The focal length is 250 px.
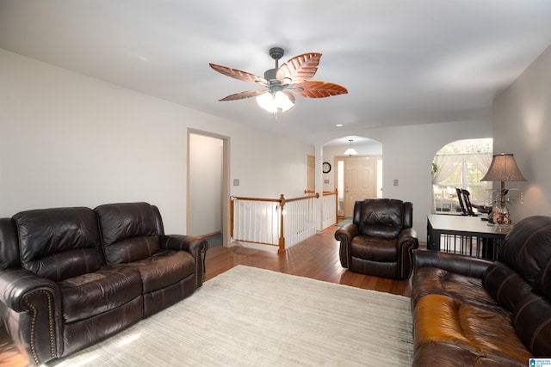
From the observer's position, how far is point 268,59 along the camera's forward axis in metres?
2.37

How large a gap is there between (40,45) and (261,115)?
2942 mm

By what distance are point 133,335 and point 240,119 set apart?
3671 millimetres

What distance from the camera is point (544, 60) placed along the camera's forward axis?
7.41 ft

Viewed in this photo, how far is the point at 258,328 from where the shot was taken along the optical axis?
224 cm

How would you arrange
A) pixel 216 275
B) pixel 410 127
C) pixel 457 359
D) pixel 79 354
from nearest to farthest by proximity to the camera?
pixel 457 359 → pixel 79 354 → pixel 216 275 → pixel 410 127

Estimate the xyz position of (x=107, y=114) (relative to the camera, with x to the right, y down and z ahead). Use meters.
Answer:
(-2.03, -0.83, 3.03)

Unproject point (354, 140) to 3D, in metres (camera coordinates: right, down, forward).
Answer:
(2.36, -1.29, 7.51)

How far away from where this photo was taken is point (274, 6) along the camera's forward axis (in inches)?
65.3

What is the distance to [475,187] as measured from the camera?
6.87 meters

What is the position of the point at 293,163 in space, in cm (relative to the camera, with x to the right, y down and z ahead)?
(52, -58, 738)

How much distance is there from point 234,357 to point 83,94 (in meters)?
3.09

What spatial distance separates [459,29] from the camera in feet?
6.31

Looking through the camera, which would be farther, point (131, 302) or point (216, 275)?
point (216, 275)

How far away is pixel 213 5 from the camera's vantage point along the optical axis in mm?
1667

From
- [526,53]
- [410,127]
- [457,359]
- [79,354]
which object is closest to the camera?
[457,359]

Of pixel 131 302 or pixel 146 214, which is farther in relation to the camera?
pixel 146 214

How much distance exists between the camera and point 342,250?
368 cm

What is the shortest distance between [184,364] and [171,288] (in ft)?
2.93

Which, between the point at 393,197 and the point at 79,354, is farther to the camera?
the point at 393,197

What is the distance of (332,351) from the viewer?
6.42ft

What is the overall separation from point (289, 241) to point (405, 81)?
10.9ft

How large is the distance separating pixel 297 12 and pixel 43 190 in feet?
9.46
